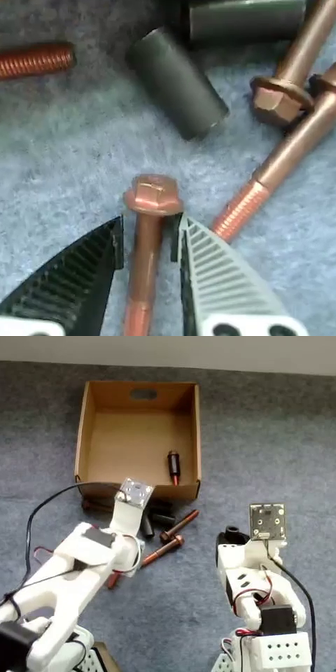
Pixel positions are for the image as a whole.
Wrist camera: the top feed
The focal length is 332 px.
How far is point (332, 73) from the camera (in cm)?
9.5
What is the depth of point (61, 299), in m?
0.09
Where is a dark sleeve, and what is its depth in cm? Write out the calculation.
Location: (176, 82)
Opposite edges: (141, 39), (210, 129)
Apparent size = sqrt((210 - 141)^2 + (129 - 39)^2) = 113 px
True size ≈ 3.1 cm
Distance from the camera = focal length * true size / apparent size = 332 * 3.1 / 113 = 9.1 cm
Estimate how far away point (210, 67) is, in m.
0.11
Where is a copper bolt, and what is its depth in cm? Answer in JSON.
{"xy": [148, 243], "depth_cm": 11.0}
